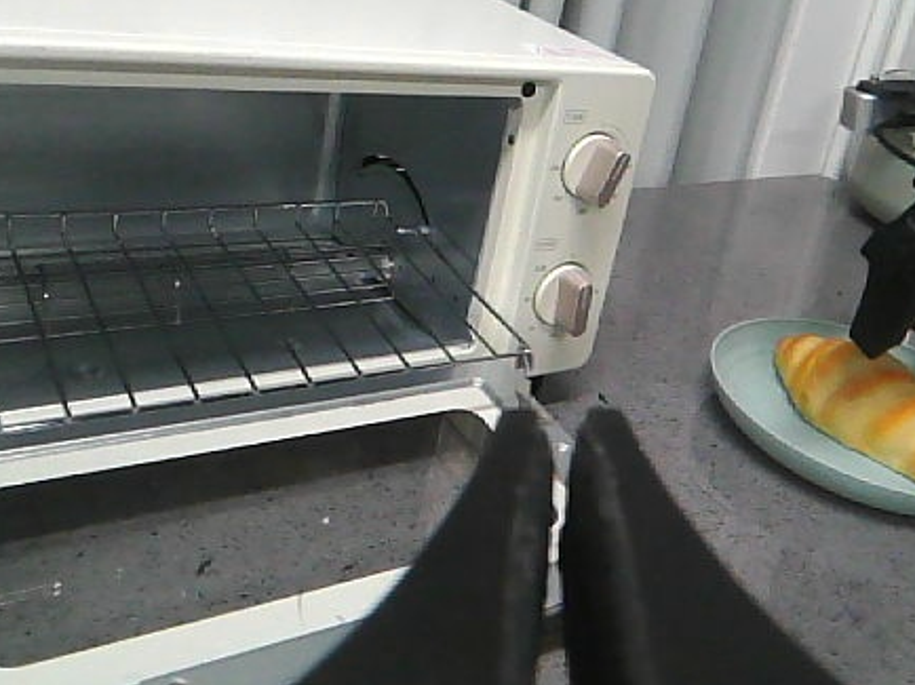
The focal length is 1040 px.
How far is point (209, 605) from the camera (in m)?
0.405
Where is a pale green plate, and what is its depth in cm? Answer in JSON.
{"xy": [755, 399], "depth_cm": 64.1}
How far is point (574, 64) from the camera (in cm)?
50.5
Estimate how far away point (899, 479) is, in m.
0.593
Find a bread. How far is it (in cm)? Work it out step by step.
Pixel: (867, 401)
Endpoints: (860, 453), (905, 366)
Span in pixels = √((905 − 860)² + (453 − 366)²) = 98 px
Physical span ≈ 6.1 cm
Distance = focal length × physical span ÷ span in pixels = 1040 × 6.1 ÷ 98 = 64.7 cm
